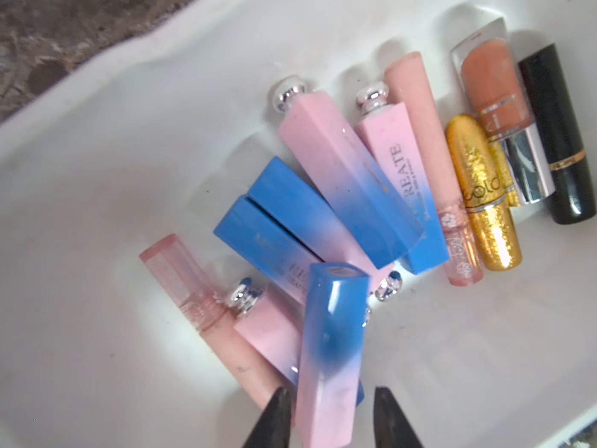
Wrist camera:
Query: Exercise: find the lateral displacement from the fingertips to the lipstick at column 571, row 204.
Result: Right by 11.8 cm
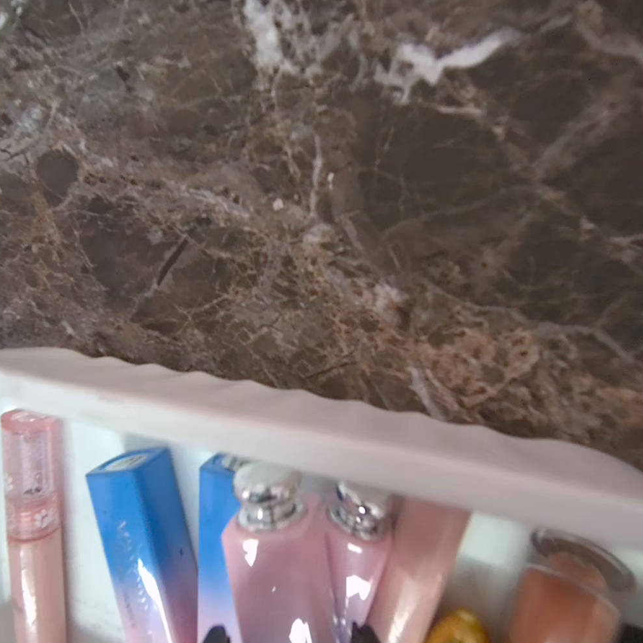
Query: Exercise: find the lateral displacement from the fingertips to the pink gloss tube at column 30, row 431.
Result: Left by 8.8 cm
